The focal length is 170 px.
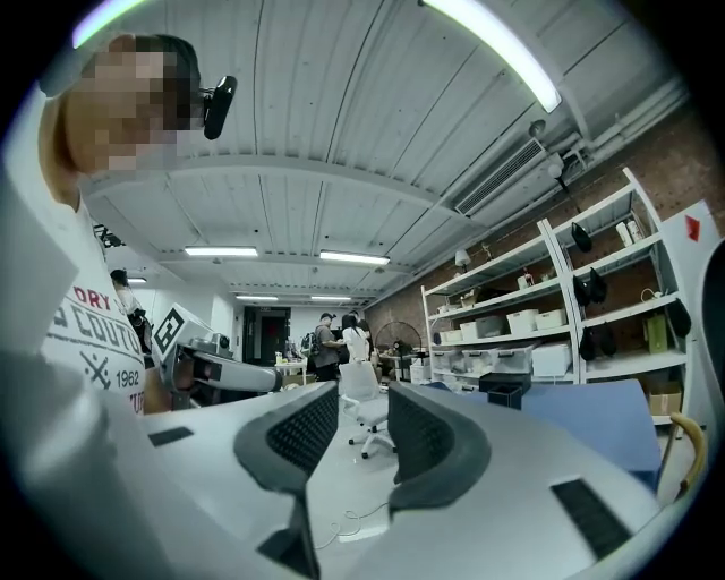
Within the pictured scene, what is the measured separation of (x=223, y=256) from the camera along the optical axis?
8.376 feet

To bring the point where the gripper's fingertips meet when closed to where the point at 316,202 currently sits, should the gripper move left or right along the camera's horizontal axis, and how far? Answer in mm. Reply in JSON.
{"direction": "left", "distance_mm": 585}

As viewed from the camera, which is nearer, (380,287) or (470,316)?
(470,316)

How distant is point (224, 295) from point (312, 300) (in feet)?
8.31

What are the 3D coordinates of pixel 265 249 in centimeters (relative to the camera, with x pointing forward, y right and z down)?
(286.9, -179.8, -81.5)

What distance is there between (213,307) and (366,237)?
12.658 ft

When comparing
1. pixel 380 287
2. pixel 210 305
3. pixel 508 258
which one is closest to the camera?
pixel 508 258

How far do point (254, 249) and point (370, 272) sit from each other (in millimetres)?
2719

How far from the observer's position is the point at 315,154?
1.38 m

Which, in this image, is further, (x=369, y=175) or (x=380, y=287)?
(x=380, y=287)

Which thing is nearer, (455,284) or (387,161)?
(387,161)

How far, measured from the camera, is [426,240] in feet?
9.83

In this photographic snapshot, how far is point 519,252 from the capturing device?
4.389ft

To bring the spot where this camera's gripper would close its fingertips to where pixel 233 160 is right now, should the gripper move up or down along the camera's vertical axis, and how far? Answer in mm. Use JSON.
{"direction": "up", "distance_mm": 1339}

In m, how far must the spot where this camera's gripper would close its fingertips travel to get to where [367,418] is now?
1.54

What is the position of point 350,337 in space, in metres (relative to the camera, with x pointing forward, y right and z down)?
(2.413, -0.177, 0.622)

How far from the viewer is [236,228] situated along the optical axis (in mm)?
2186

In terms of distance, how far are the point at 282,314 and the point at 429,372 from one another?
463.5 centimetres

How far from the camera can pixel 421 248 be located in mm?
3259

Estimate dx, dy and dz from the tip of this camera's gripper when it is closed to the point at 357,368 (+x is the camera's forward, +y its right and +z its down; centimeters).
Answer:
(169.1, -5.4, 77.4)

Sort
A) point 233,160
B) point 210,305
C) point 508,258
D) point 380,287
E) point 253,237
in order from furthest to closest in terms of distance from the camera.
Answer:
1. point 380,287
2. point 210,305
3. point 253,237
4. point 508,258
5. point 233,160

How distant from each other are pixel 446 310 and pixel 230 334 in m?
5.45

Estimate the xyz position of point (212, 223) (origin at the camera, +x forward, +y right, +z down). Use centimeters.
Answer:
(197.0, -225.4, -105.2)

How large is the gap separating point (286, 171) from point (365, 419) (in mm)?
2377

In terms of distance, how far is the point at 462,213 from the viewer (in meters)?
1.92

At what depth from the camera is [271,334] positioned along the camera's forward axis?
4958 mm

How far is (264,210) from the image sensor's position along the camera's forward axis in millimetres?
1974
